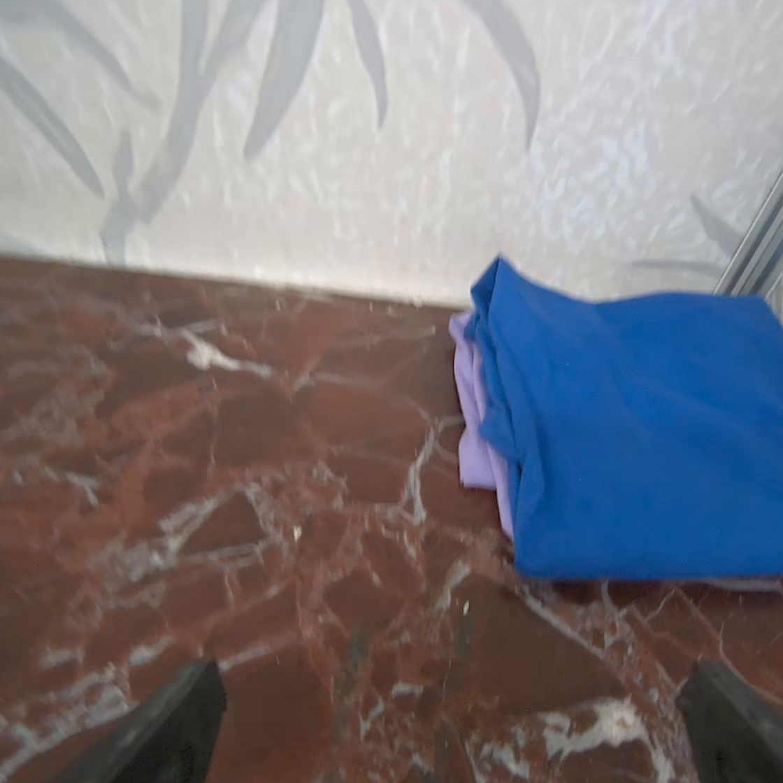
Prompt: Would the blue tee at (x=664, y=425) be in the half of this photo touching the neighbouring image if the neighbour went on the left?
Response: no

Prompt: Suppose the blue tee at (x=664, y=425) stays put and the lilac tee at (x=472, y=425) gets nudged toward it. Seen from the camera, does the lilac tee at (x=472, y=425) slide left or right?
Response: right

